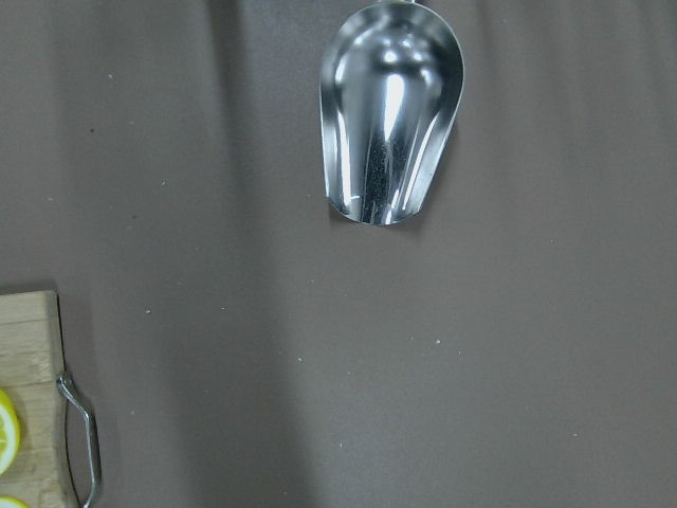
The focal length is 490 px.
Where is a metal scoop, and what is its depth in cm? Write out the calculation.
Position in the image: (391, 74)
Endpoints: (322, 112), (455, 112)
Apparent span = 455 - 322 = 133 px
Physical span: about 9.2 cm
Depth = focal length * physical span / apparent span = 490 * 9.2 / 133 = 33.9 cm
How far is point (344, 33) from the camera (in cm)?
33.0
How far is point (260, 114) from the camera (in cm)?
37.1
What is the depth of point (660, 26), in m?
0.369
